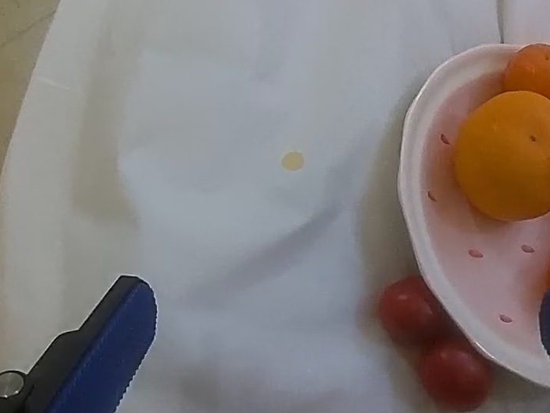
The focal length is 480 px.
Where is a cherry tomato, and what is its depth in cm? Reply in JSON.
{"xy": [414, 318], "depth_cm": 19.1}
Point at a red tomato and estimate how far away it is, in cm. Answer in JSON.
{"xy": [453, 371], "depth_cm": 18.0}
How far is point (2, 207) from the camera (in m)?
0.21
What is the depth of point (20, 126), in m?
0.23
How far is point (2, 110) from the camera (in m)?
0.71
